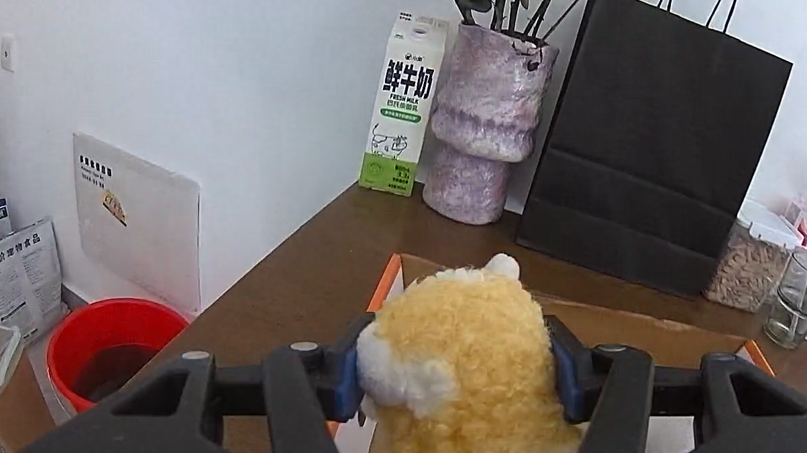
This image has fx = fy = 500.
Which one would be bigger if you held them side by side, the black paper bag near 667,105 or the milk carton near 417,39?
Answer: black paper bag
With the milk carton near 417,39 as reference, answer right or left: where is the black paper bag near 667,105 in the image?
Answer: right
The yellow-and-white plush toy stays put; if you carried the black paper bag near 667,105 there, would you move it right or left across the image?
Answer: left
Direction in the image for moving the yellow-and-white plush toy to the milk carton near 417,39? Answer up or down.
Answer: up
Look at the black paper bag near 667,105. Is the yellow-and-white plush toy closer to the camera than that, or farther?
Answer: closer
Which is it for the milk carton near 417,39 to reach the yellow-and-white plush toy: farther from the camera, or closer to it?
Answer: closer
